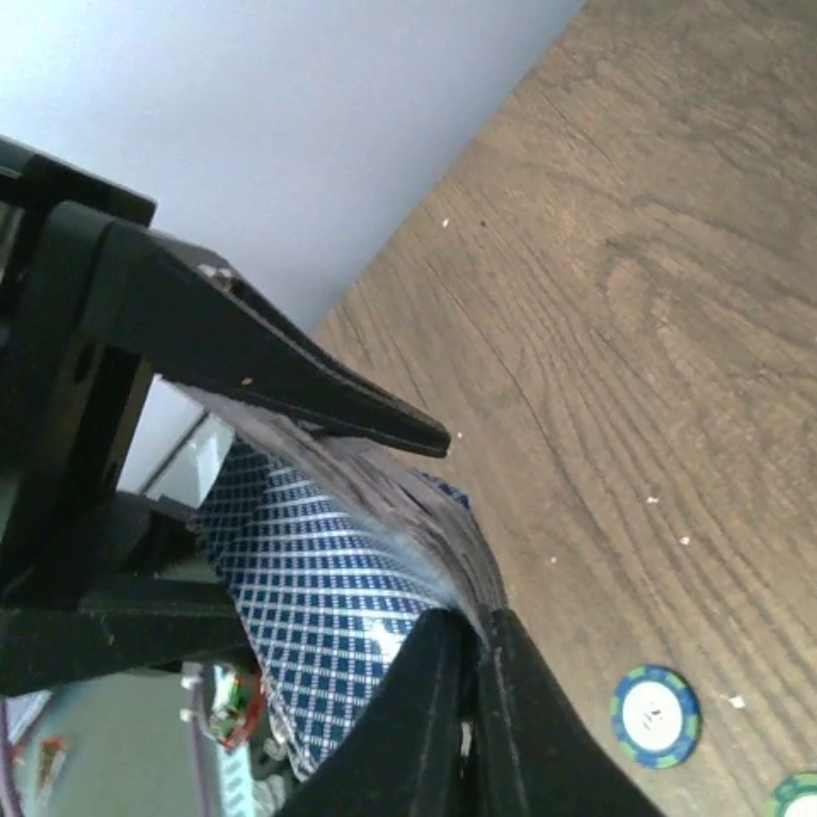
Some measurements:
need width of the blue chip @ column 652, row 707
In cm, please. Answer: It's about 3.8 cm across.
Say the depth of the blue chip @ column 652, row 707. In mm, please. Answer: About 280 mm from the camera.
